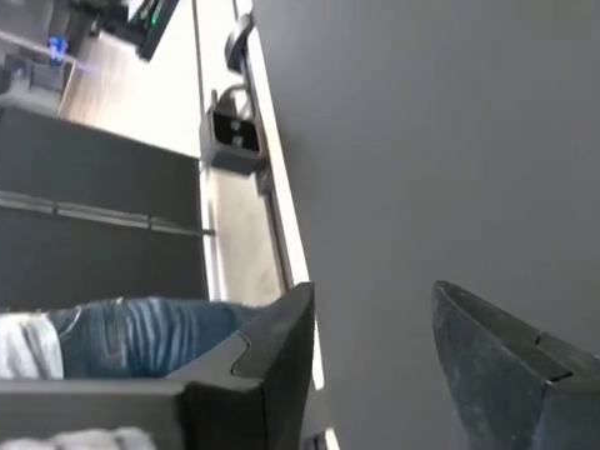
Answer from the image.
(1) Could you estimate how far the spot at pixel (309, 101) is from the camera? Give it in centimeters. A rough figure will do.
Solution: roughly 32 centimeters
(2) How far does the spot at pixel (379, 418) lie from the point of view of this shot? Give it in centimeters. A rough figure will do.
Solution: roughly 21 centimeters
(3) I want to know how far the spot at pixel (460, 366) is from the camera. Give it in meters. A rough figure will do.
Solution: roughly 0.08 meters
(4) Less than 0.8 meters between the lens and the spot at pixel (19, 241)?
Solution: nope
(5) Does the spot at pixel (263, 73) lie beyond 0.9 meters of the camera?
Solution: nope
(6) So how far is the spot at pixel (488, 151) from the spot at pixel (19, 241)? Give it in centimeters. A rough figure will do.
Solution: roughly 203 centimeters
